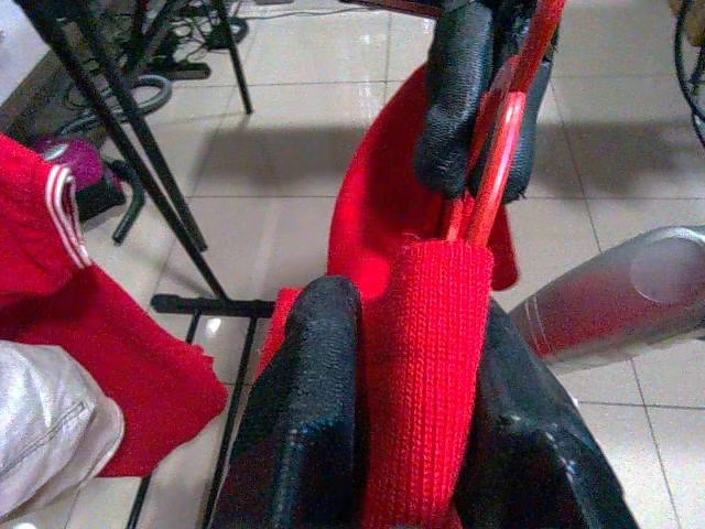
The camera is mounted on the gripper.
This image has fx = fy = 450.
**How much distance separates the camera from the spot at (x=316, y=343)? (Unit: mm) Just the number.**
67

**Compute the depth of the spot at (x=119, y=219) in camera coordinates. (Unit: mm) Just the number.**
1274

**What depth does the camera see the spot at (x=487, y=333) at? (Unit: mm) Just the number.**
72

